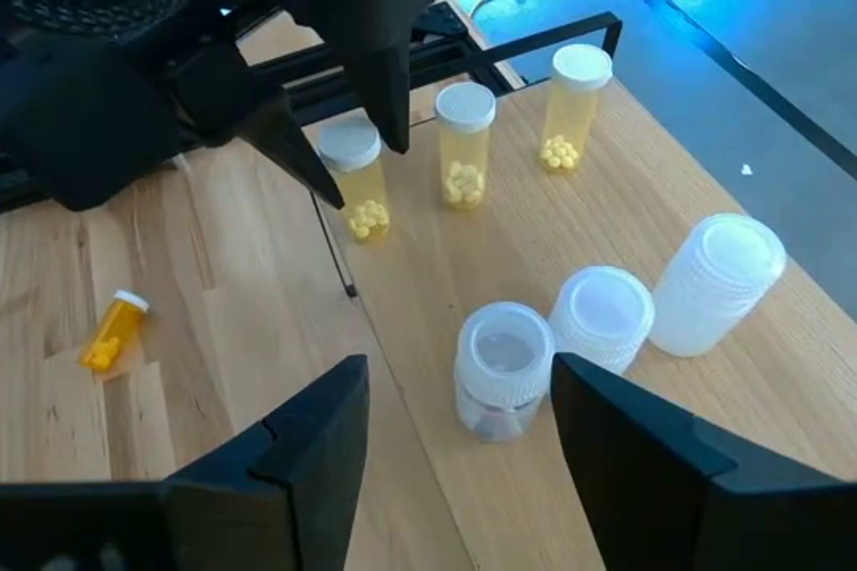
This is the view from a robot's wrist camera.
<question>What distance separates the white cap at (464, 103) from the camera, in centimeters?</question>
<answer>Roughly 22.6 centimeters.</answer>
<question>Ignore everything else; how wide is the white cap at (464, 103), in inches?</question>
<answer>Somewhere near 1.0 inches.</answer>
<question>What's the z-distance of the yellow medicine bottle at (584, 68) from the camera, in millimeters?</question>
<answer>233 millimeters, roughly.</answer>
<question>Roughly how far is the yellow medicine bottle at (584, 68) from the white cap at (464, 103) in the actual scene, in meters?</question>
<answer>Roughly 0.059 meters in a straight line.</answer>
